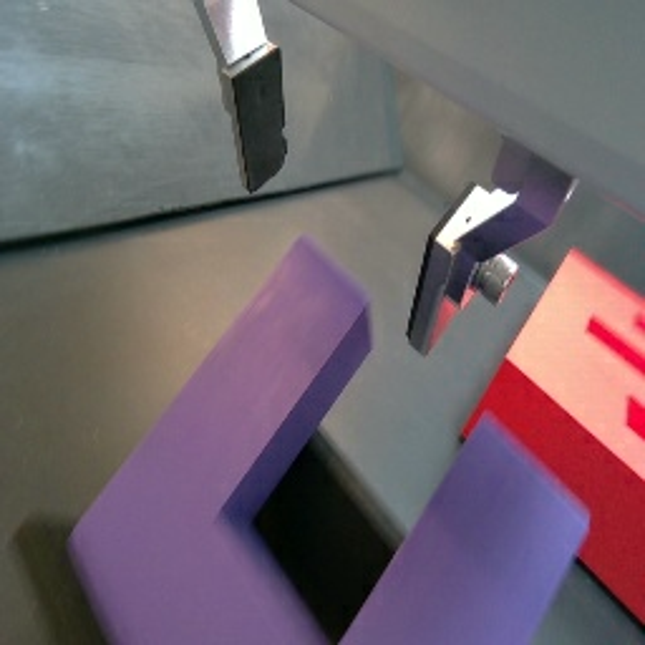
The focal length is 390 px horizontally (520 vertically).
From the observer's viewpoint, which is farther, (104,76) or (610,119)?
(104,76)

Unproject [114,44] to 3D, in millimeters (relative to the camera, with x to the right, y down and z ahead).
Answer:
(-136, -142, 264)

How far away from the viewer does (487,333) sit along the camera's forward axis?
339 millimetres

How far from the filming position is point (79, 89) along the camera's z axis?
0.245 m

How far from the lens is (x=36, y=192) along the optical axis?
8.75 inches

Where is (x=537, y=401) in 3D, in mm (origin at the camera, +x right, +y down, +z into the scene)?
(118, 32, 207)

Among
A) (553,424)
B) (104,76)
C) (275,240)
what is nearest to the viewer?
(553,424)

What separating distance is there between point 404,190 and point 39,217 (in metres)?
0.395

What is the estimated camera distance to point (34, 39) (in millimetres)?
230

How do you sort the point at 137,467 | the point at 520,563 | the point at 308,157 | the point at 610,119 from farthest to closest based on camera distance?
the point at 308,157, the point at 137,467, the point at 520,563, the point at 610,119

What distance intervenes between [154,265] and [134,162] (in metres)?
0.060

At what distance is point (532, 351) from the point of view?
0.226 m

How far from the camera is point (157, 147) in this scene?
278 mm

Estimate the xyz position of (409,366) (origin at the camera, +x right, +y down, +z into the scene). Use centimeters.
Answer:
(6.5, 2.3, 27.3)

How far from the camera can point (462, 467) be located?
0.100 m

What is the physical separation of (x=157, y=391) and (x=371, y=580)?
12.2cm

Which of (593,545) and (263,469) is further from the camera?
(593,545)

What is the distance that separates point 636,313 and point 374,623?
355 mm

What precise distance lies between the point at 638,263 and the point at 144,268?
1.567ft

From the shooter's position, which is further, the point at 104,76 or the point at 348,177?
the point at 348,177

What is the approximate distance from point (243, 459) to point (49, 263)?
0.589 feet

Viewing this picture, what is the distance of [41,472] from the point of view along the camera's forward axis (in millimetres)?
152

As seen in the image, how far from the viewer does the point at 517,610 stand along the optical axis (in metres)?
0.089
